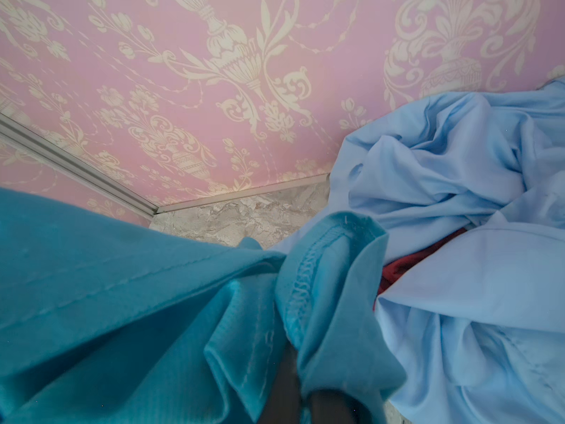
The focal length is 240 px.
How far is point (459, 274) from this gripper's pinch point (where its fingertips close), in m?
0.19

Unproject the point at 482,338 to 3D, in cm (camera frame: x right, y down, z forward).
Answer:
(19.7, 11.7, 22.0)

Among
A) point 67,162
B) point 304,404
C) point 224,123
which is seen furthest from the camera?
point 67,162

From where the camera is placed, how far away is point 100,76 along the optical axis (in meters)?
0.44

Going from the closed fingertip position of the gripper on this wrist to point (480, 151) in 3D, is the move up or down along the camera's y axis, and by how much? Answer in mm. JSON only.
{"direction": "up", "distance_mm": 114}

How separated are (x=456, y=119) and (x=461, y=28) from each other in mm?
99

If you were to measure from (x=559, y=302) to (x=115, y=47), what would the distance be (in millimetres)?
599

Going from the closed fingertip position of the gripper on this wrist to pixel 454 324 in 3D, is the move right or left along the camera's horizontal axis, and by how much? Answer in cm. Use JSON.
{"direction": "right", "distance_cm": 15.0}

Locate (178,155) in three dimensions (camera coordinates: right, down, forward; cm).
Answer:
(-24.7, -12.7, 59.1)

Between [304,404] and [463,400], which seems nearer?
[304,404]

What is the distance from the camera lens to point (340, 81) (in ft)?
1.15

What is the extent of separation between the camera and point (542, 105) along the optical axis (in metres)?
0.28

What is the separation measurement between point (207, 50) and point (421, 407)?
474 millimetres

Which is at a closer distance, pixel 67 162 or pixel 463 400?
pixel 463 400

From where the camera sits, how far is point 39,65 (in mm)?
446

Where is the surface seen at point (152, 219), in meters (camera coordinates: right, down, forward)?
(-0.411, 0.022, 0.802)

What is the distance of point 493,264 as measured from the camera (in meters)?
0.19

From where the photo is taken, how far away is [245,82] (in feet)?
1.26

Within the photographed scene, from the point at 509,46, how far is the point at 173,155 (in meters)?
0.63

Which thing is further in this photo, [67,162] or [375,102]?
[67,162]

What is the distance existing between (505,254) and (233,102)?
0.42 m

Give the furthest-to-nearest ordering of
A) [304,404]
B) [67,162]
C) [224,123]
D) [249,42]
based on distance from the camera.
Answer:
[67,162] → [224,123] → [249,42] → [304,404]

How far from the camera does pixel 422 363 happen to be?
0.21m

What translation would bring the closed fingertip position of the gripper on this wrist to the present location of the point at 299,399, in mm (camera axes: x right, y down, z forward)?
(-3, -1, -31)

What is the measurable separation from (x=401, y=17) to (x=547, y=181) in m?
0.23

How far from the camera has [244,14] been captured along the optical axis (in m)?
0.30

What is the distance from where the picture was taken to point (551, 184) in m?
0.20
